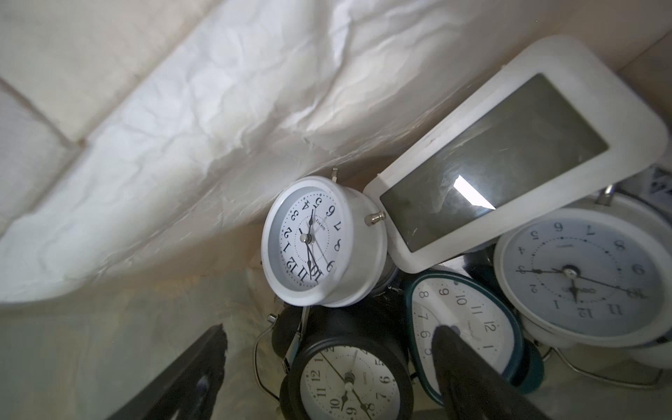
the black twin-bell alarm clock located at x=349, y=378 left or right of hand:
right
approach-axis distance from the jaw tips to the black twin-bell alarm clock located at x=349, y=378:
3 cm
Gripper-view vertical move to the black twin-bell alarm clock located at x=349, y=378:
down
